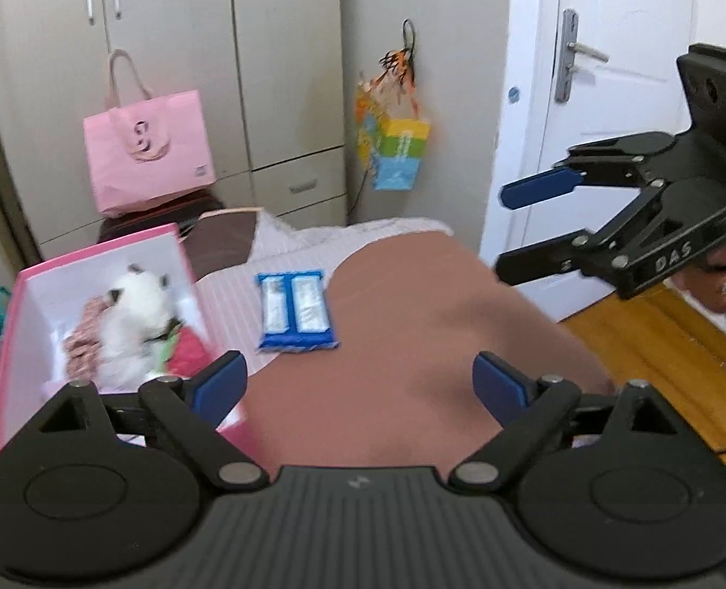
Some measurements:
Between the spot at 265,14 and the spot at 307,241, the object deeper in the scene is the spot at 265,14.
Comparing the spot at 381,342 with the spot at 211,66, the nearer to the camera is the spot at 381,342.
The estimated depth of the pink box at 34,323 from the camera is 34.5 cm.
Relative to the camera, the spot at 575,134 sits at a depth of 84.0 cm.
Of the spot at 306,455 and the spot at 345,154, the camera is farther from the spot at 345,154.
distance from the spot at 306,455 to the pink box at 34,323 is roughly 33.8 cm
